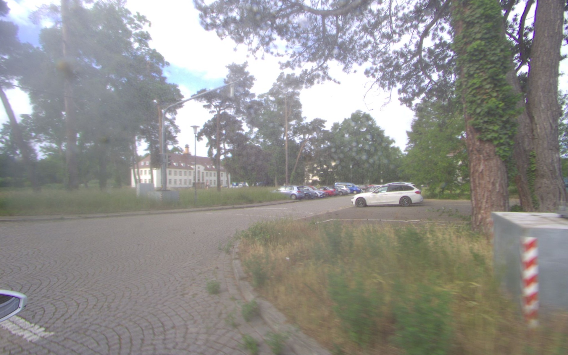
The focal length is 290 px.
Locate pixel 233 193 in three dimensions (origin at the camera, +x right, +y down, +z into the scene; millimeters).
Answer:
(-4191, 836, 23892)

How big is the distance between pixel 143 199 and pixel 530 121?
737 inches

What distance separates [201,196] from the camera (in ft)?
73.6

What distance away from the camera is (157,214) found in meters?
15.5

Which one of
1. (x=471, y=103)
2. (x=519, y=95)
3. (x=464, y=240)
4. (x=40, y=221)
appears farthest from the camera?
(x=40, y=221)

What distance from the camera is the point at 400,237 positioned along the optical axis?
6.61 metres

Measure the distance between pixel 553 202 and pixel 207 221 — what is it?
10.7 metres

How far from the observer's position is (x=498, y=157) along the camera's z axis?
544 cm

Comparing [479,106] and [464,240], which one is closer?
[479,106]

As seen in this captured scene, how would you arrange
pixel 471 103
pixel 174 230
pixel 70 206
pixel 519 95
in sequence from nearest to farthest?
pixel 519 95
pixel 471 103
pixel 174 230
pixel 70 206

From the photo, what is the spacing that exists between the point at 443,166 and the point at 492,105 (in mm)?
20789

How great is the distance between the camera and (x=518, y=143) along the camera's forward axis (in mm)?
6158

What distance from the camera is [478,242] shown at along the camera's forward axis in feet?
16.7

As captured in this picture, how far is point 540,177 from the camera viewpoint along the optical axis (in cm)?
584

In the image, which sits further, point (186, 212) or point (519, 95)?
point (186, 212)

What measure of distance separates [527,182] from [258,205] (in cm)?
1761

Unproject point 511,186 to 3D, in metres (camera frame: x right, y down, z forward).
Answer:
(4.45, 0.07, 5.71)

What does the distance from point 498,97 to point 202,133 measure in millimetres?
33291

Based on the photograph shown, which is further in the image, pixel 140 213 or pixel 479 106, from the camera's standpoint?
pixel 140 213

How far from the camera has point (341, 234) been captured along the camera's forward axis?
7.20m

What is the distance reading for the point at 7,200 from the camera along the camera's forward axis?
1580cm

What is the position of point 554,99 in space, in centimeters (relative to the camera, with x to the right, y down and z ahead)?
(557, -165, 599)

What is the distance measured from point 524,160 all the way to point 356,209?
39.6 feet
